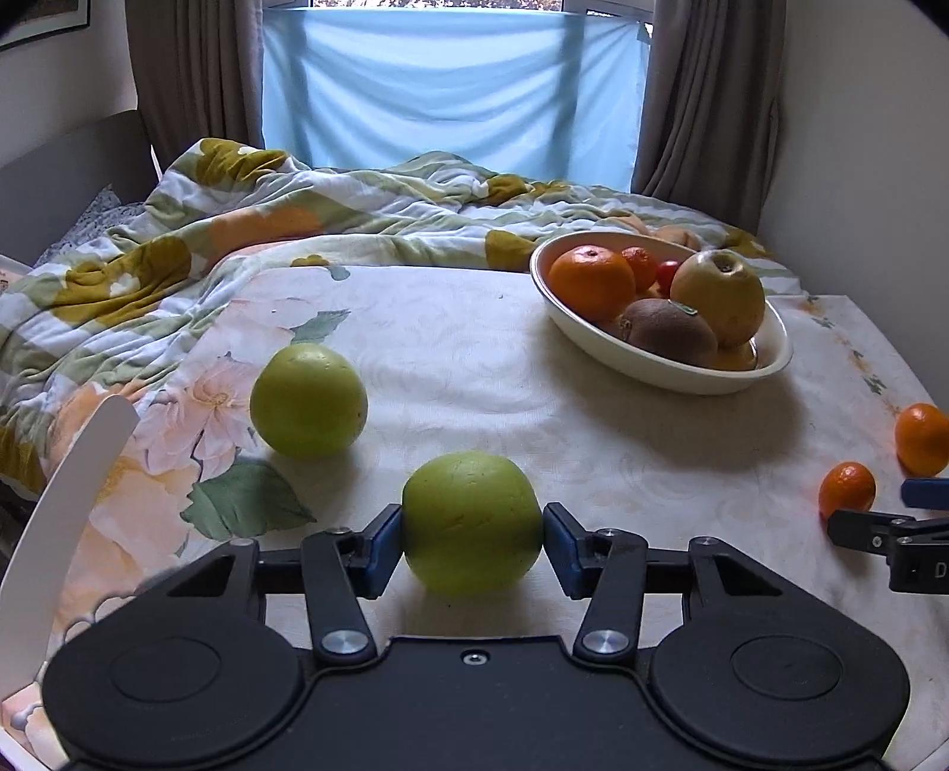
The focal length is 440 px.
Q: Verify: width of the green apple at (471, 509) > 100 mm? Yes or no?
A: no
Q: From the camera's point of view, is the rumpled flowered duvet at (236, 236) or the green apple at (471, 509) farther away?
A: That's the rumpled flowered duvet.
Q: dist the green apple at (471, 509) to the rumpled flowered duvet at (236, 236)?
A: 838 mm
